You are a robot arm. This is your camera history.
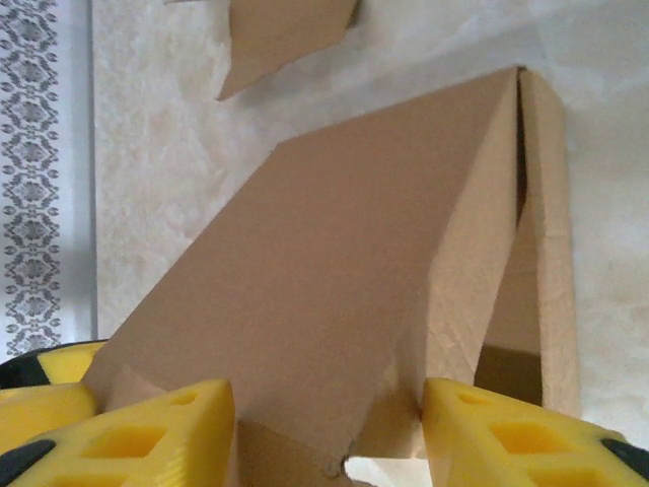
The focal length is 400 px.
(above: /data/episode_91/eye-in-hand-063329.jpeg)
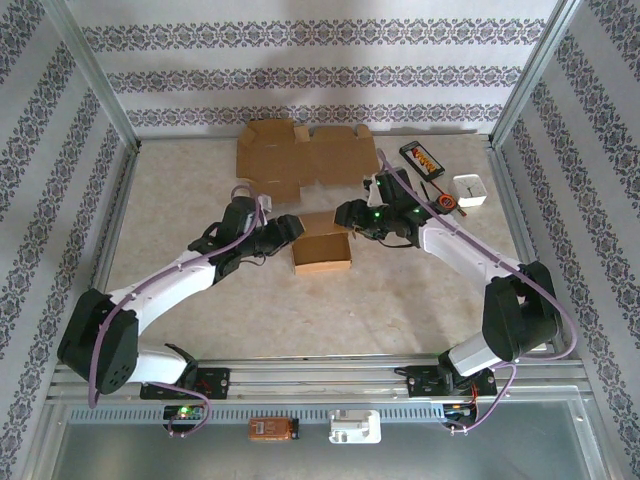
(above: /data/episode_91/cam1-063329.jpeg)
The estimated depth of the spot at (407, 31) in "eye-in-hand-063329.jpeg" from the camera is 24.0 cm.
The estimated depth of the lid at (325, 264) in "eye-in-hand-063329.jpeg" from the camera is 12.7 cm.
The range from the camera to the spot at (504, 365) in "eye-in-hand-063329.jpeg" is 20.3 cm.
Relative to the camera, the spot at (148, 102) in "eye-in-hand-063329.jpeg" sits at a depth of 47.9 cm.
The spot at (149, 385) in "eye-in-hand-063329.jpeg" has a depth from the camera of 12.9 cm.
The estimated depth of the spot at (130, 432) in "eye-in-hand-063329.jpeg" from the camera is 7.1 cm.
